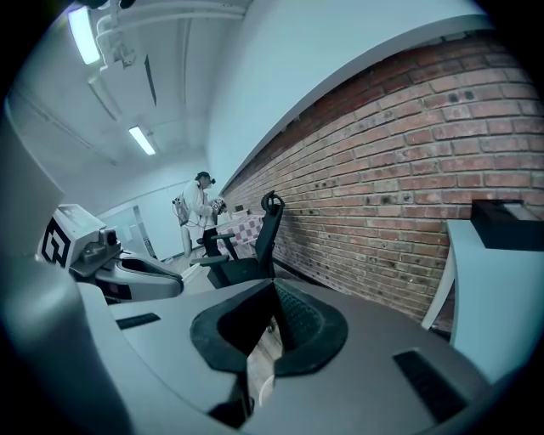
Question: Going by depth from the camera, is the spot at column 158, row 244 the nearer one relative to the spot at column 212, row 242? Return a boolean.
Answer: false

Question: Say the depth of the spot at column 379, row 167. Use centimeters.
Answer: 46

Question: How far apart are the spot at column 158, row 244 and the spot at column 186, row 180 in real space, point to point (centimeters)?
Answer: 213

